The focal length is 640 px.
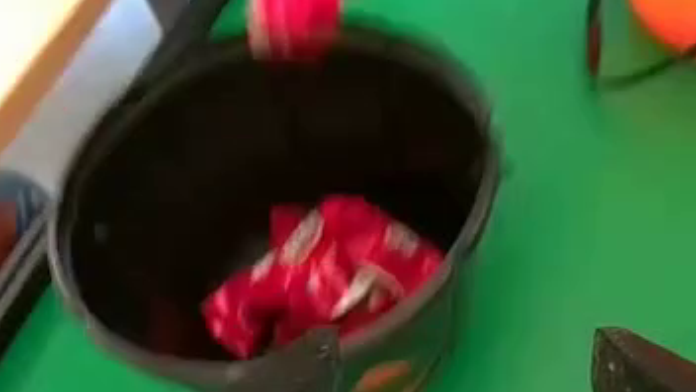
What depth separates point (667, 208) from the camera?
361 mm

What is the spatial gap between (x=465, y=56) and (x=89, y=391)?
0.327 m

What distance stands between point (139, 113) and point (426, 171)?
0.143 metres

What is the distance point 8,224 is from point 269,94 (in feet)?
2.282

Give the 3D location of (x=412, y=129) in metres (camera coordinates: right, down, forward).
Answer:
(0.033, -0.033, 0.323)

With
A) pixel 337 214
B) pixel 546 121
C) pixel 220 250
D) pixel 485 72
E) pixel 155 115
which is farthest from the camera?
pixel 485 72

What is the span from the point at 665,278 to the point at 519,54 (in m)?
0.193

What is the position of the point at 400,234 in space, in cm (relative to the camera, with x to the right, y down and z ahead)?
(2.7, 2.0, 32.4)

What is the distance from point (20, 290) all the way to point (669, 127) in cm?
41.2

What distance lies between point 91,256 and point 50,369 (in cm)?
14.5

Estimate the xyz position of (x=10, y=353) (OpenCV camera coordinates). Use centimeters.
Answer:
(-19.9, 9.4, 38.3)

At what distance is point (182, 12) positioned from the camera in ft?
1.720

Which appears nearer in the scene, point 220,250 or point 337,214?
point 337,214

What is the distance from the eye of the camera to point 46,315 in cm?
39.5

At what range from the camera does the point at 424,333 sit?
0.742 ft

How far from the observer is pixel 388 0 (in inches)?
20.18

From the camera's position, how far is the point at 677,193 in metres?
0.366

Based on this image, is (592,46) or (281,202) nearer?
(281,202)

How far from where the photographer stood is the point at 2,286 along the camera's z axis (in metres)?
0.400

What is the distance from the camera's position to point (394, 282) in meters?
0.316

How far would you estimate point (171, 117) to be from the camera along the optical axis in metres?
0.313

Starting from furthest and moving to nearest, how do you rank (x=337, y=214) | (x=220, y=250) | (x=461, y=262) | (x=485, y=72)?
(x=485, y=72), (x=220, y=250), (x=337, y=214), (x=461, y=262)

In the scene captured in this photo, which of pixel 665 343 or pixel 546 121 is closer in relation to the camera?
pixel 665 343
